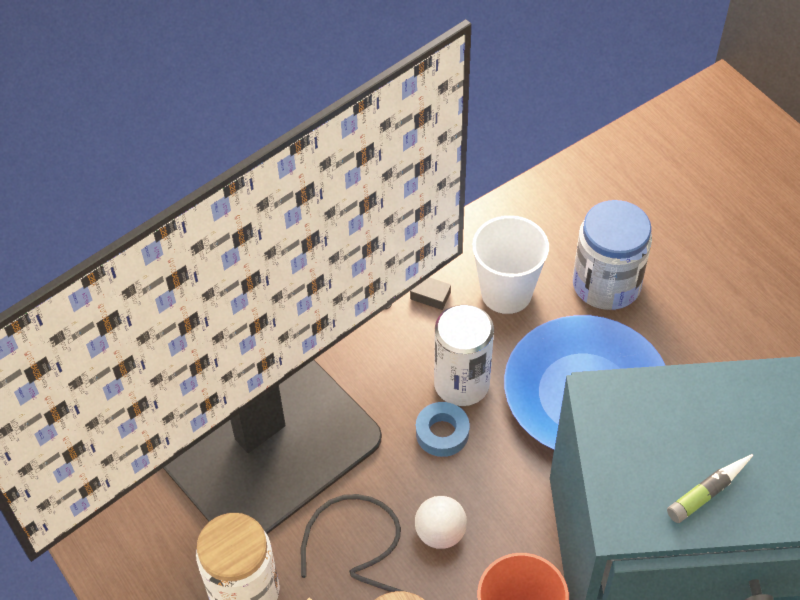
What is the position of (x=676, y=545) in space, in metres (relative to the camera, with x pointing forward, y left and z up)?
(1.243, -0.254, -0.226)

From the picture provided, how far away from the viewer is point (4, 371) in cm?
112.8

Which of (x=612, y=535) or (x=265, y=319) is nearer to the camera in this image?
(x=612, y=535)

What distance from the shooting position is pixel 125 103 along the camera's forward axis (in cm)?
304.9

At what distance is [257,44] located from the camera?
3150 mm

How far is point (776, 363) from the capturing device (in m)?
1.35

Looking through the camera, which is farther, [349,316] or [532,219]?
[532,219]

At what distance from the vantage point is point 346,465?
153.3cm

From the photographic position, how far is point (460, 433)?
154.4 cm

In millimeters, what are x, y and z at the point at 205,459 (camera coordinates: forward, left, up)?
(1540, 222, -182)

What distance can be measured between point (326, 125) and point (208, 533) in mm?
439

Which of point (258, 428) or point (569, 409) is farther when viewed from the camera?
point (258, 428)

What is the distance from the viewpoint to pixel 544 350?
63.62 inches

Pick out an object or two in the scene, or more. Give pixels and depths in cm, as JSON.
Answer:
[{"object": "ball", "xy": [440, 522], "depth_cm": 144.3}, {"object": "jar", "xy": [612, 254], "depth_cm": 157.0}]

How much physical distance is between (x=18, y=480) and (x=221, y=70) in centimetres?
198.5

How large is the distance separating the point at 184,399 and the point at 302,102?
1.78m

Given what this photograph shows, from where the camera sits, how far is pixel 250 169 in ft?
3.88

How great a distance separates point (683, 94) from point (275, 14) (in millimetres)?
1557
